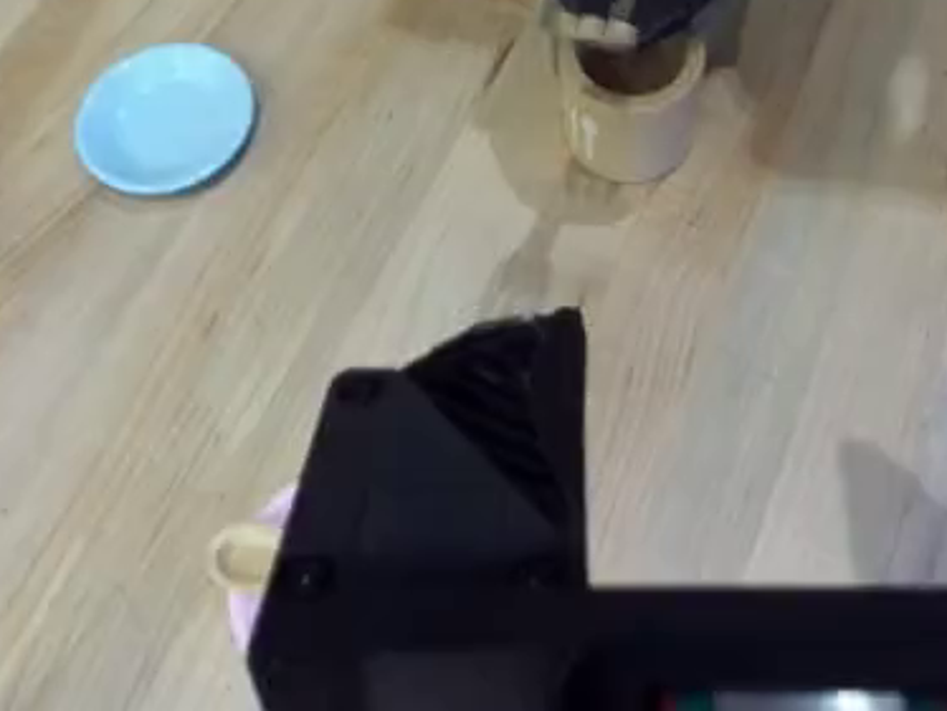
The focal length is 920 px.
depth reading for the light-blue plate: 424 mm
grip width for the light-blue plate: 80 mm
